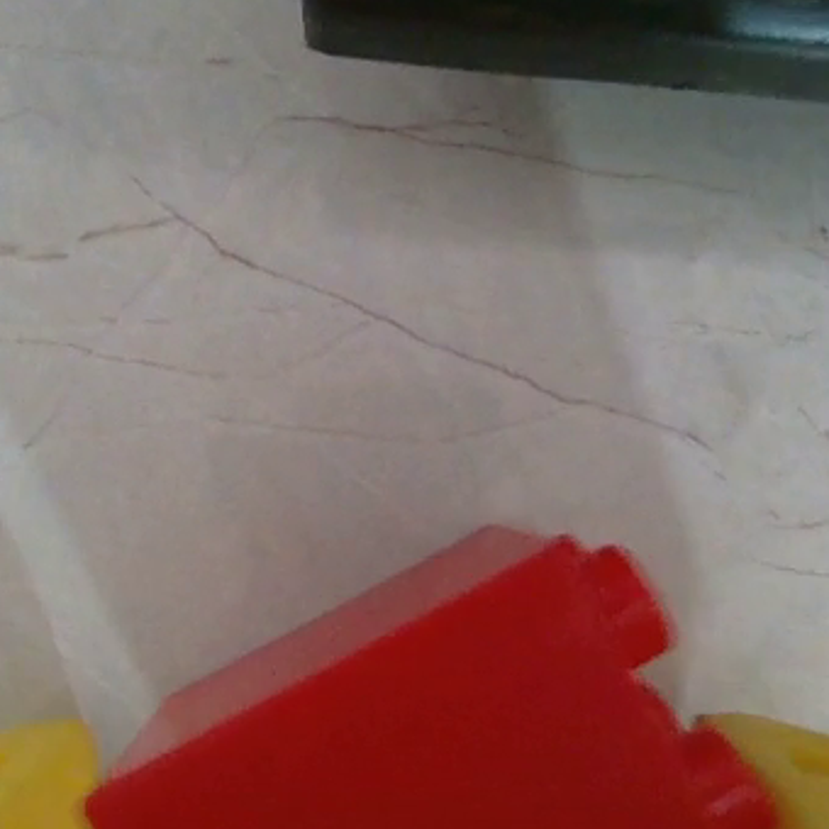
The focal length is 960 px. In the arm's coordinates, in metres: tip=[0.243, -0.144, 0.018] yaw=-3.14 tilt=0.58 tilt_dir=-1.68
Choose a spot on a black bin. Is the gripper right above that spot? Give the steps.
Black bin: pixel (664, 23)
Where the gripper would land: (389, 767)
Gap right in the picture: about 0.018 m
Gap up in the picture: about 0.060 m
Picture right, in the arm's axes = (cos(yaw), sin(yaw)) = (cos(-3.14), sin(-3.14)) = (-1.000, -0.002)
Picture up, in the arm's axes = (-sin(yaw), cos(yaw)) = (0.002, -1.000)
Move = gap right * picture right + gap up * picture up = 0.018 * (-1.000, -0.002) + 0.060 * (0.002, -1.000) = (-0.018, -0.060) m
New position = tip + move = (0.243, -0.144) + (-0.018, -0.060) = (0.225, -0.204) m
Length of the move = sqrt((-0.018)^2 + (-0.060)^2) = 0.063 m
Lined up (within 0.02 m)? 0.063 >= 0.02, so no
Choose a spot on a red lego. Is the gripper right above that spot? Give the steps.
Red lego: pixel (432, 796)
Where the gripper would land: (389, 767)
Gap right in the picture: about 0.000 m
Gap up in the picture: about 0.005 m (as if seen from straight overhead; perspective puts the point's pixel below the landing spot)
Picture right, in the arm's axes = (cos(yaw), sin(yaw)) = (cos(-3.14), sin(-3.14)) = (-1.000, -0.002)
Picture up, in the arm's axes = (-sin(yaw), cos(yaw)) = (0.002, -1.000)
Move = gap right * picture right + gap up * picture up = 0.000 * (-1.000, -0.002) + 0.005 * (0.002, -1.000) = (0.000, -0.005) m
New position = tip + move = (0.243, -0.144) + (0.000, -0.005) = (0.243, -0.149) m
Length of the move = sqrt(0.000^2 + (-0.005)^2) = 0.005 m
Lined up (within 0.02 m)? 0.005 < 0.02, so yes
